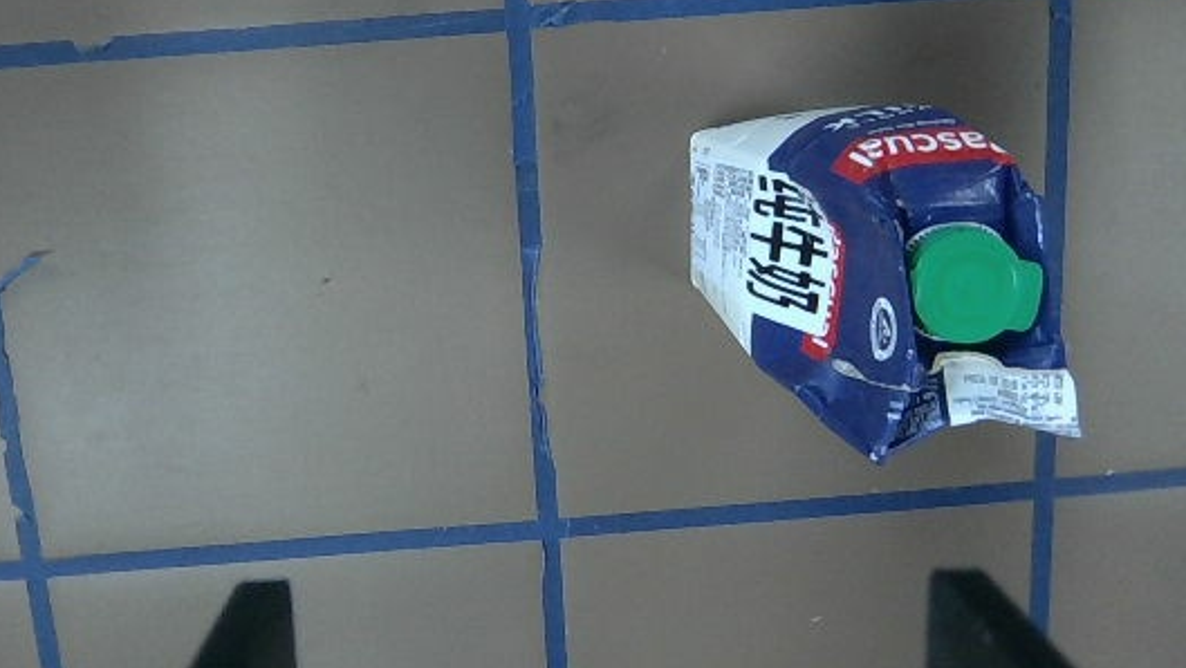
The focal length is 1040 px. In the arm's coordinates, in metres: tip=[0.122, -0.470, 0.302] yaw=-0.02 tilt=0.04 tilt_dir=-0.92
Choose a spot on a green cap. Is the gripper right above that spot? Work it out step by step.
Green cap: pixel (974, 290)
Spot straight below the gripper: (537, 252)
Gap right in the image ≈ 0.112 m
Gap up in the image ≈ 0.020 m, ignoring height (the point only appears below the landing spot because of the viewpoint)
Image right, in the arm's axes = (cos(yaw), sin(yaw)) = (cos(-0.02), sin(-0.02)) = (1.000, -0.020)
Image up, in the arm's axes = (-sin(yaw), cos(yaw)) = (0.020, 1.000)
Move = gap right * image right + gap up * image up = 0.112 * (1.000, -0.020) + 0.020 * (0.020, 1.000) = (0.112, 0.018) m
Target = tip + move = (0.122, -0.470) + (0.112, 0.018) = (0.234, -0.452) m
Length of the move = sqrt(0.112^2 + 0.018^2) = 0.113 m
Lined up (within 0.02 m)? 0.113 >= 0.02, so no
